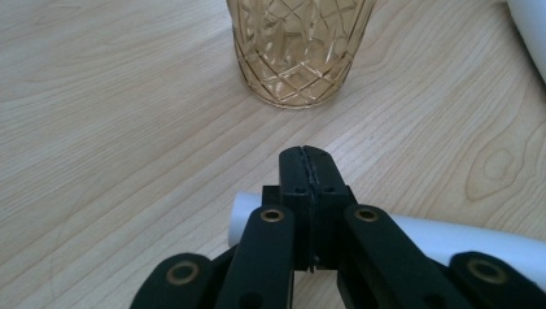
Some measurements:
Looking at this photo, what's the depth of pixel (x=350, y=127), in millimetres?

Depth: 168 millimetres.

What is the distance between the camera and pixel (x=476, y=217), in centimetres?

Looks like 14.4 centimetres.

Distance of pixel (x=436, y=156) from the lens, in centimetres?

Around 16.0 centimetres.

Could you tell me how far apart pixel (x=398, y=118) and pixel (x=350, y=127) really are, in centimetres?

approx 3.1 centimetres

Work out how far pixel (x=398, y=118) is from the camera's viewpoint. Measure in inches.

The depth is 6.8 inches.

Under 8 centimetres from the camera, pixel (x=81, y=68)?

No.

